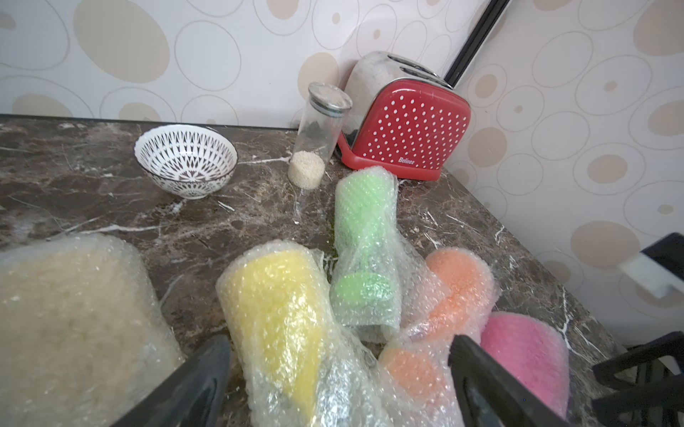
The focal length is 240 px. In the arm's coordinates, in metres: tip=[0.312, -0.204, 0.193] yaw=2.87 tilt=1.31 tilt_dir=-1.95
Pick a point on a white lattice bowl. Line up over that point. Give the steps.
White lattice bowl: at (186, 161)
Where the gripper would land: (282, 406)
Error right in the image ≈ -0.175 m
Error up in the image ≈ 0.267 m
Image right, in the arm's axes = (cos(yaw), sin(yaw)) = (cos(2.87), sin(2.87)) = (-0.963, 0.268)
Image up, in the arm's axes = (-sin(yaw), cos(yaw)) = (-0.268, -0.963)
Move = error right · image right + error up · image up = -0.175 · (-0.963, 0.268) + 0.267 · (-0.268, -0.963) = (0.097, -0.304) m
New position = tip + move = (0.312, -0.204) + (0.097, -0.304) = (0.409, -0.508) m
Distance to move = √(0.097² + (-0.304)²) = 0.319 m
Lined up before moving (within 0.02 m)? 0.319 ≥ 0.02, so no
